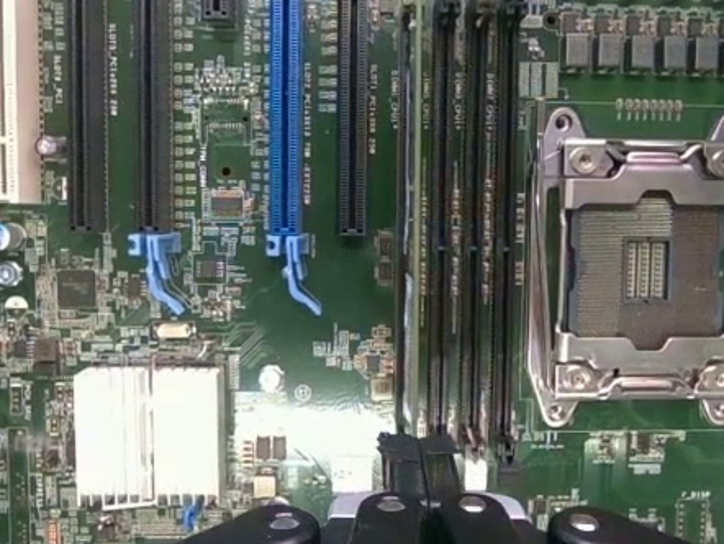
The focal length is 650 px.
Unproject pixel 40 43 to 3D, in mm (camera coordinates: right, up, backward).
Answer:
(-101, 72, -203)

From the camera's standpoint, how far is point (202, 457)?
206 mm

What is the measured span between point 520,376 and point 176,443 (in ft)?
0.368

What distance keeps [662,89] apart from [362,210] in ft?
0.347

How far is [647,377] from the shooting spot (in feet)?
0.682

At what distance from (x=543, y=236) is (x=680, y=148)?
0.176 feet

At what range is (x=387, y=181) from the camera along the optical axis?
20.7cm

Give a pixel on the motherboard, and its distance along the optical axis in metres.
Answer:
(313, 343), 0.212 metres

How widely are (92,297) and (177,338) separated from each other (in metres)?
0.030

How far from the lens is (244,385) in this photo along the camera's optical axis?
0.699ft

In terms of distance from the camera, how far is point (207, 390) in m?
0.206

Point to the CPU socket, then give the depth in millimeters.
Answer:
(647, 253), 206 millimeters

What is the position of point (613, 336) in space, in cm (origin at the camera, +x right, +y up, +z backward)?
(8.2, -2.1, -20.7)

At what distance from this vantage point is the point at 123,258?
210 mm

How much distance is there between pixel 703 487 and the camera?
0.216 m

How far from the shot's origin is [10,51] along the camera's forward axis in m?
0.192
